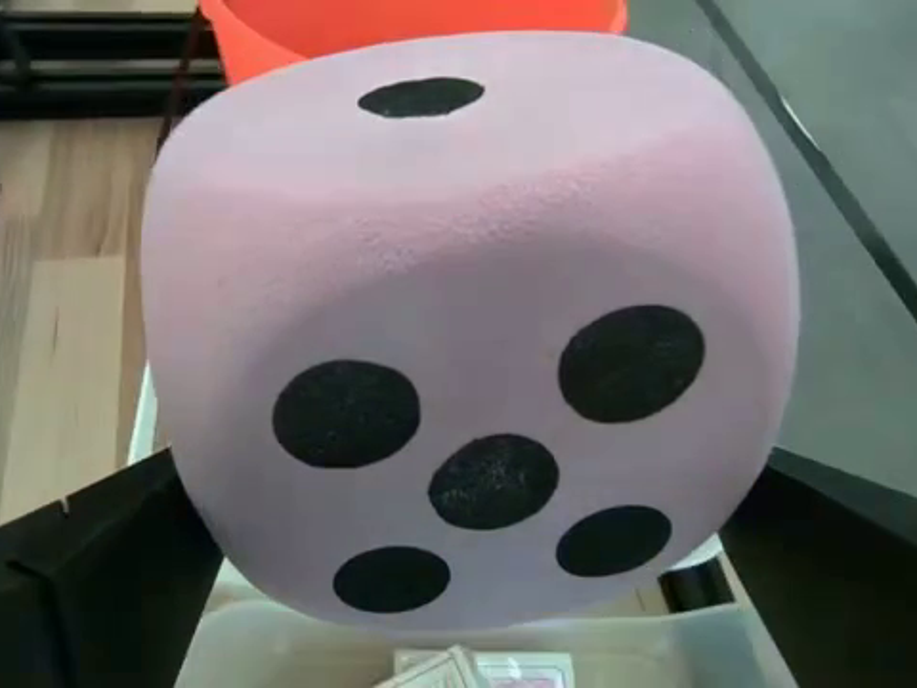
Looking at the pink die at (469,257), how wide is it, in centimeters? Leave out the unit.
7.0
